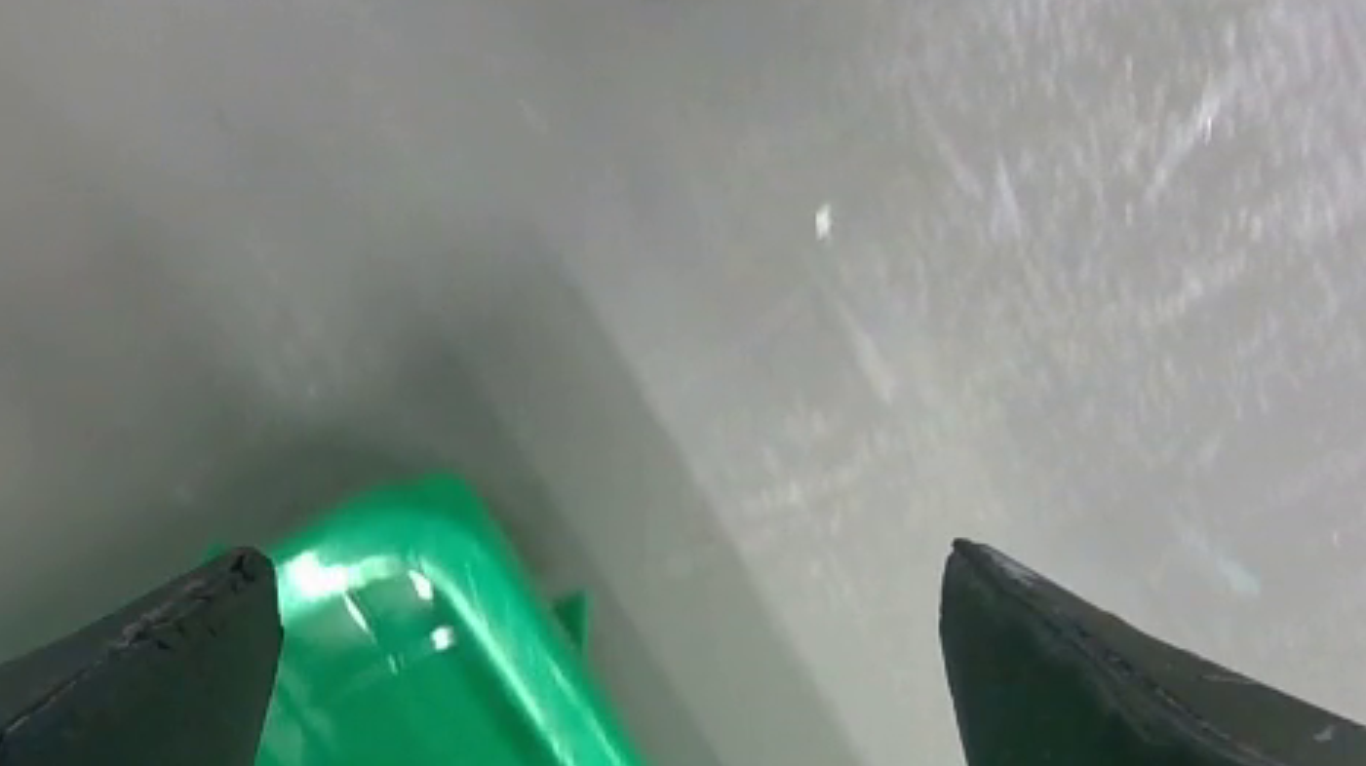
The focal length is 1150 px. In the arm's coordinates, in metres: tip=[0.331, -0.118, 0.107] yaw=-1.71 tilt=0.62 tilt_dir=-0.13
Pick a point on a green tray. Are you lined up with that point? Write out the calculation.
Green tray: pixel (443, 735)
Where the gripper would land if lowered straight down: (614, 411)
Gap right in the image ~ -0.040 m
Gap up in the image ~ -0.076 m
Image right, in the arm's axes = (cos(yaw), sin(yaw)) = (cos(-1.71), sin(-1.71)) = (-0.139, -0.990)
Image up, in the arm's axes = (-sin(yaw), cos(yaw)) = (0.990, -0.139)
Move = gap right * image right + gap up * image up = -0.040 * (-0.139, -0.990) + (-0.076) * (0.990, -0.139) = (-0.070, 0.050) m
Goal = tip + move = (0.331, -0.118) + (-0.070, 0.050) = (0.261, -0.068) m
Length of the move = sqrt((-0.070)**2 + 0.050**2) = 0.086 m
Lined up (within 0.02 m)? 0.086 >= 0.02, so no
